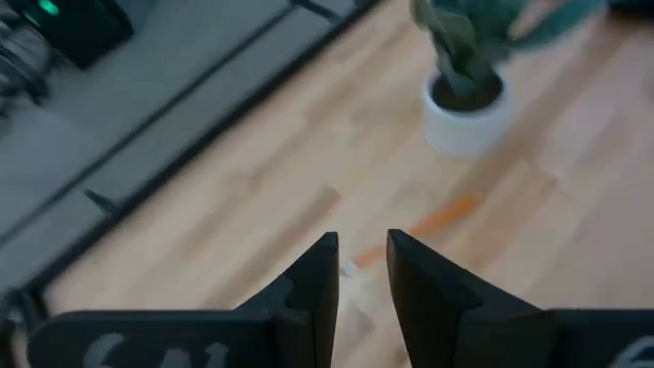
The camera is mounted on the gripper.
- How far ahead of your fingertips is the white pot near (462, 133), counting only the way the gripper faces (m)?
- 0.282 meters
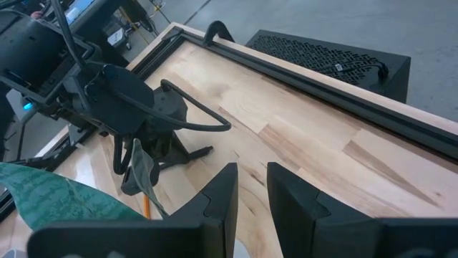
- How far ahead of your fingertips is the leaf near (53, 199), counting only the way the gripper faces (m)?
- 0.048 meters
